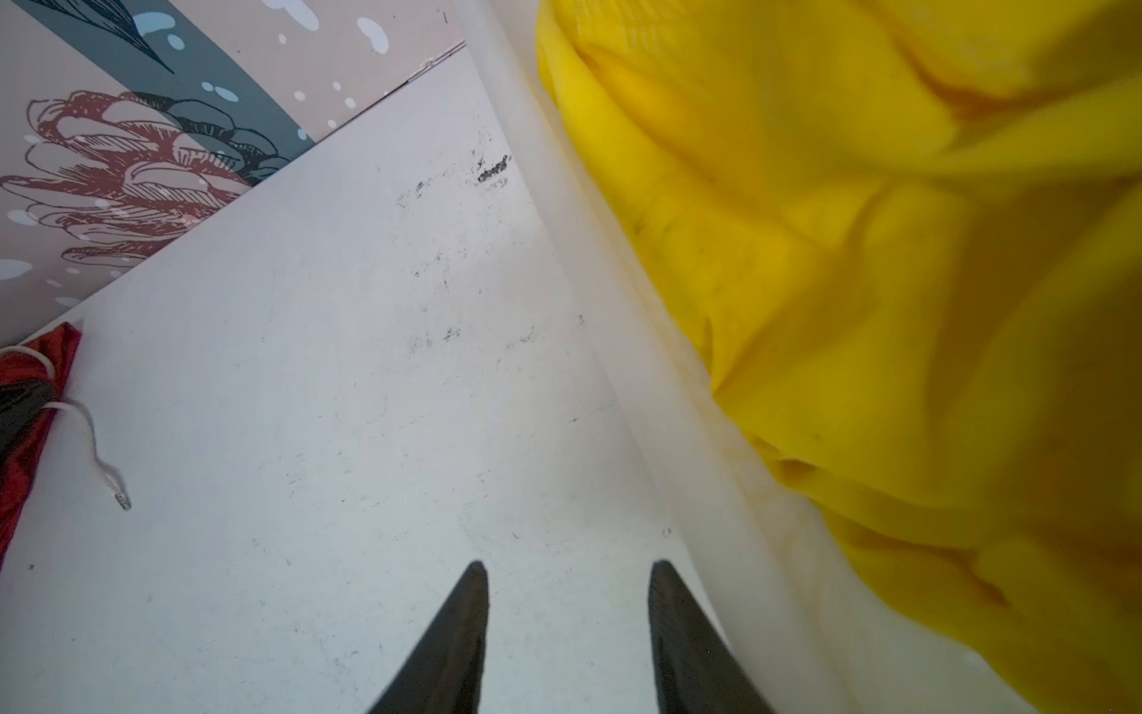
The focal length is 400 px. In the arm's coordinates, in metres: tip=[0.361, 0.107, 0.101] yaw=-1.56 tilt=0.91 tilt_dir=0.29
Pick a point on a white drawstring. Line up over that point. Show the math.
White drawstring: at (113, 479)
Spot straight below the gripper: (635, 557)
Error right in the image ≈ -0.408 m
Error up in the image ≈ 0.048 m
Image right, in the arm's axes = (cos(yaw), sin(yaw)) = (cos(-1.56), sin(-1.56)) = (0.011, -1.000)
Image up, in the arm's axes = (-sin(yaw), cos(yaw)) = (1.000, 0.011)
Move = error right * image right + error up * image up = -0.408 * (0.011, -1.000) + 0.048 * (1.000, 0.011) = (0.044, 0.409) m
New position = tip + move = (0.361, 0.107) + (0.044, 0.409) = (0.405, 0.516) m
Distance to move = sqrt(0.044^2 + 0.409^2) = 0.411 m
Lined up already (within 0.02 m)? 0.411 >= 0.02, so no
